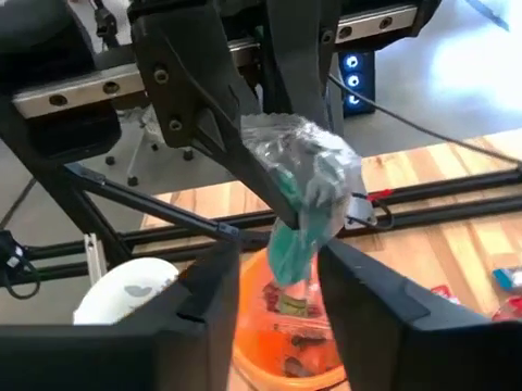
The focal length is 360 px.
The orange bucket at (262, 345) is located 375 mm from the end effector's fingertips.
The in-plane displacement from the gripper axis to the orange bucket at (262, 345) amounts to 1 mm left and 279 mm down.
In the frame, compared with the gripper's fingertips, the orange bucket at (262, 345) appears lower.
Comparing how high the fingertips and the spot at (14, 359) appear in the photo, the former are higher.
